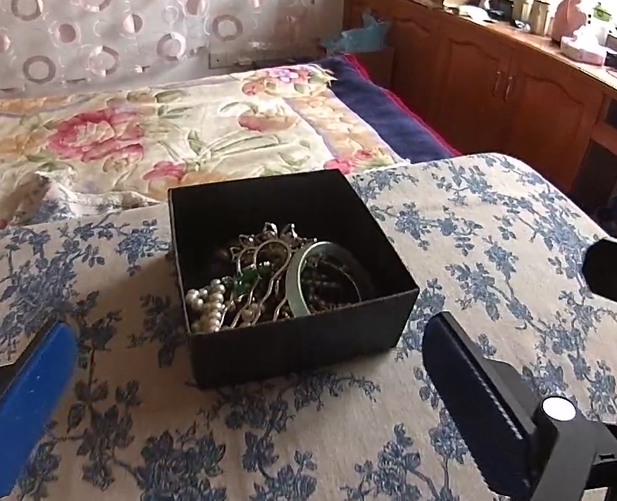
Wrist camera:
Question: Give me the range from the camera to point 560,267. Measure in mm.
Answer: Around 343 mm

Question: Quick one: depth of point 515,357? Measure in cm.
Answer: Around 27.3 cm

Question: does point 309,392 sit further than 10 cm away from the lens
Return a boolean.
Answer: True

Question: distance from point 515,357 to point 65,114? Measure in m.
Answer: Around 1.272 m

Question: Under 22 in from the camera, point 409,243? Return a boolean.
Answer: True

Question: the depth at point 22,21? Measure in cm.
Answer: Around 141.1 cm

